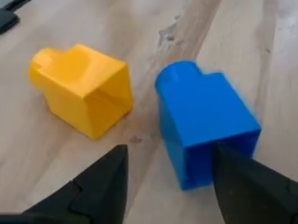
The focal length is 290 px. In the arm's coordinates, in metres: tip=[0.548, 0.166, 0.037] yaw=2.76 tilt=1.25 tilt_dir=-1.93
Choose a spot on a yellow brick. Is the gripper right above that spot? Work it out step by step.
Yellow brick: pixel (82, 89)
Going straight down, the gripper lands at: (170, 194)
Offset right in the image ≈ -0.037 m
Offset up in the image ≈ 0.036 m
Image right, in the arm's axes = (cos(yaw), sin(yaw)) = (cos(2.76), sin(2.76)) = (-0.928, 0.372)
Image up, in the arm's axes = (-sin(yaw), cos(yaw)) = (-0.372, -0.928)
Move = offset right × image right + offset up × image up = -0.037 × (-0.928, 0.372) + 0.036 × (-0.372, -0.928) = (0.021, -0.047) m
New position = tip + move = (0.548, 0.166) + (0.021, -0.047) = (0.569, 0.119) m
Distance to move = √(0.021² + (-0.047)²) = 0.051 m
Lined up (within 0.02 m)? 0.051 ≥ 0.02, so no
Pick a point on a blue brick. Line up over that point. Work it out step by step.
Blue brick: pixel (204, 127)
Going straight down, the gripper lands at: (170, 194)
Offset right in the image ≈ 0.014 m
Offset up in the image ≈ 0.008 m
Image right, in the arm's axes = (cos(yaw), sin(yaw)) = (cos(2.76), sin(2.76)) = (-0.928, 0.372)
Image up, in the arm's axes = (-sin(yaw), cos(yaw)) = (-0.372, -0.928)
Move = offset right × image right + offset up × image up = 0.014 × (-0.928, 0.372) + 0.008 × (-0.372, -0.928) = (-0.016, -0.002) m
New position = tip + move = (0.548, 0.166) + (-0.016, -0.002) = (0.532, 0.164) m
Distance to move = √((-0.016)² + (-0.002)²) = 0.016 m
Lined up already (within 0.02 m)? 0.016 < 0.02, so yes
